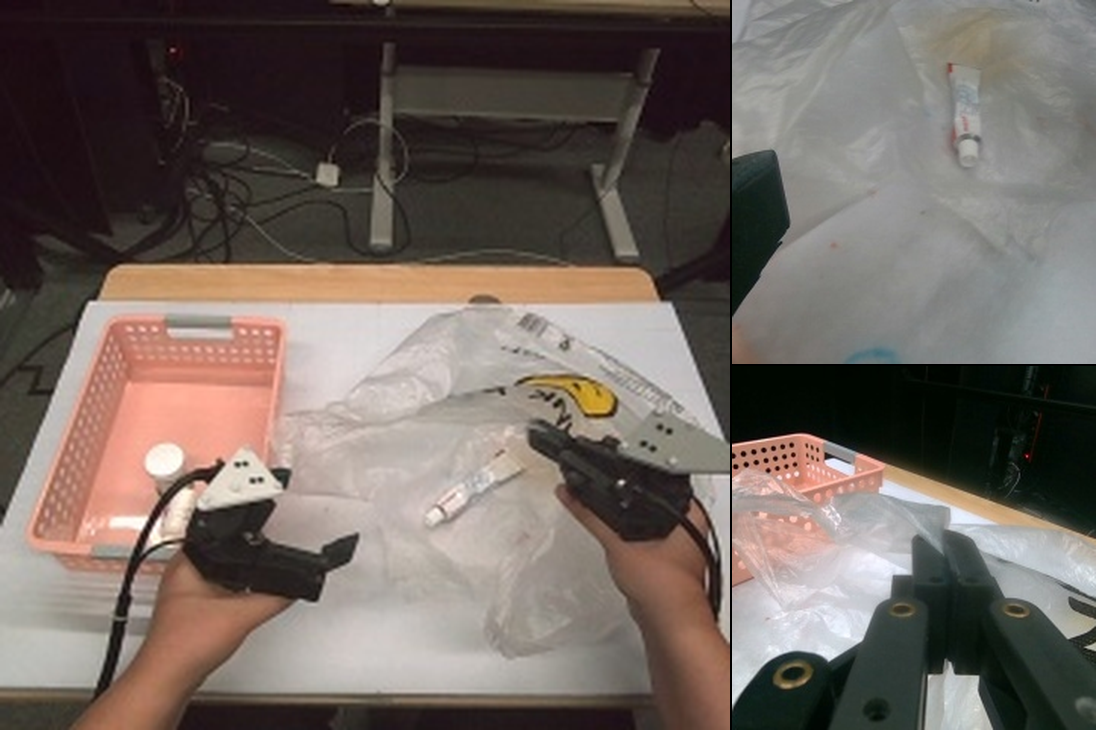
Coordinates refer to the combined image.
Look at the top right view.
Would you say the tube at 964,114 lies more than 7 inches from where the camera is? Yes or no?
yes
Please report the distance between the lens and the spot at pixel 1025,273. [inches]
7.9 inches
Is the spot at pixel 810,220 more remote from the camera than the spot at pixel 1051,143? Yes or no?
no
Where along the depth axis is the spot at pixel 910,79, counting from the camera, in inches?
11.4 inches
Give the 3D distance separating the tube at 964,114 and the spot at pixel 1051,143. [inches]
3.1 inches
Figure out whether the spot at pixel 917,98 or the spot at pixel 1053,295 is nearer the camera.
the spot at pixel 1053,295
